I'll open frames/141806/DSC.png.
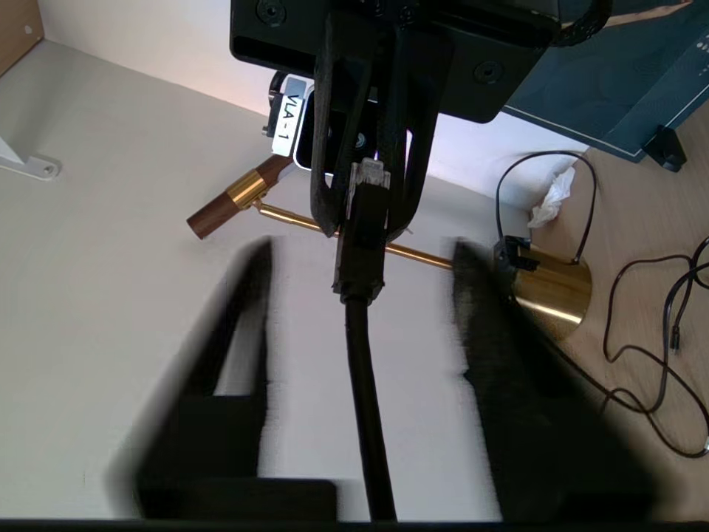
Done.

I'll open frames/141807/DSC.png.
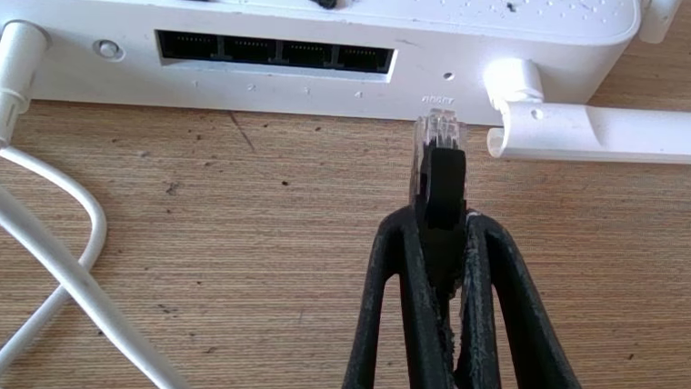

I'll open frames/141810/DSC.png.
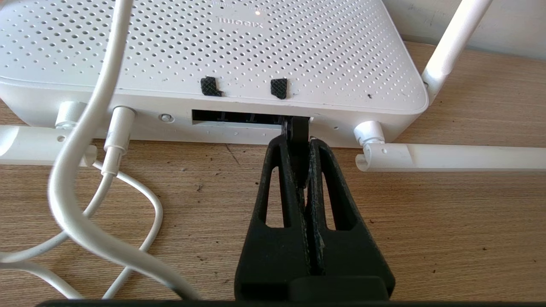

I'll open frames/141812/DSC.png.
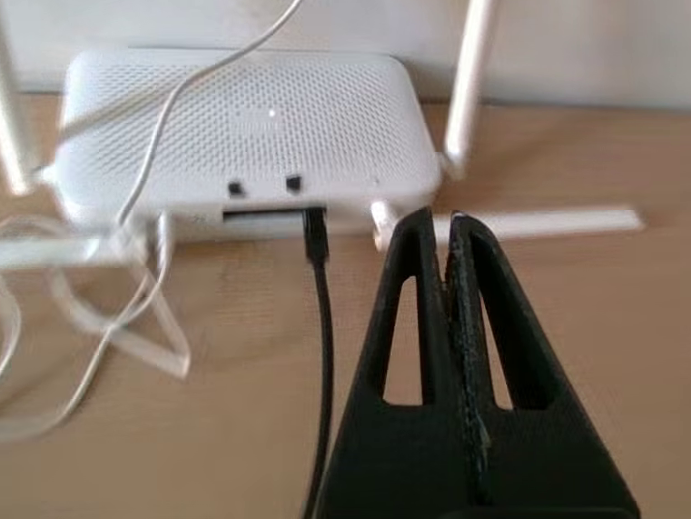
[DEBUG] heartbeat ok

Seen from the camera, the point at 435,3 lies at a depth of 36 cm.
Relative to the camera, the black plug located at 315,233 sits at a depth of 31 cm.
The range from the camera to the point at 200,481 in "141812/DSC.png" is 26 cm.
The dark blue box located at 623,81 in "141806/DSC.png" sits 54 cm from the camera.
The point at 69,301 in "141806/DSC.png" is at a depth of 55 cm.
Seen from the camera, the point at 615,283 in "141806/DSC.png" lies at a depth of 58 cm.
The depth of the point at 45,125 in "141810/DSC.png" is 13 cm.
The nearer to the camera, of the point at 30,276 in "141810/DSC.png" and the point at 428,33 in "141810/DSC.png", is the point at 30,276 in "141810/DSC.png".
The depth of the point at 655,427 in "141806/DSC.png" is 45 cm.
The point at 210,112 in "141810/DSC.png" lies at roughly 13 cm from the camera.
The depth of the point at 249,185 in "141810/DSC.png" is 14 cm.
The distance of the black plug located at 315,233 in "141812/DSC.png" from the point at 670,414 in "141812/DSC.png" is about 21 cm.
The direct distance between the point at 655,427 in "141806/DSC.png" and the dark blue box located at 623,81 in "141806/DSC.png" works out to 36 cm.
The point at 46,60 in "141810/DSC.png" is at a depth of 11 cm.
